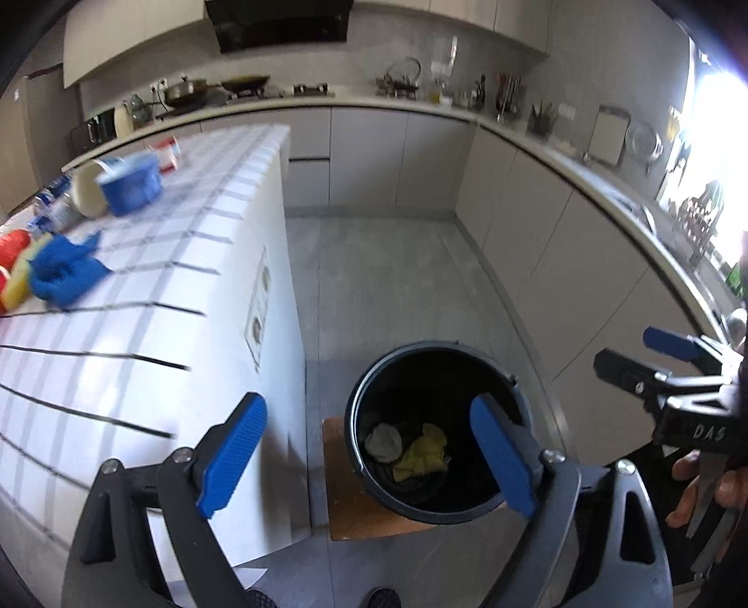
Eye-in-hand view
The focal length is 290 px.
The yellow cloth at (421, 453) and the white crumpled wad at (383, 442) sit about 7.7 cm from each other.
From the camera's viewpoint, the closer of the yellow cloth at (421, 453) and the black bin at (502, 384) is the black bin.
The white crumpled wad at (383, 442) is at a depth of 50.8 cm.
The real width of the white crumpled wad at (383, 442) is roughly 7.2 cm.
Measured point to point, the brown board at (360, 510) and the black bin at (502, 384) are 33.9 cm apart.
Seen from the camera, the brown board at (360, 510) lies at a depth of 44.3 cm.
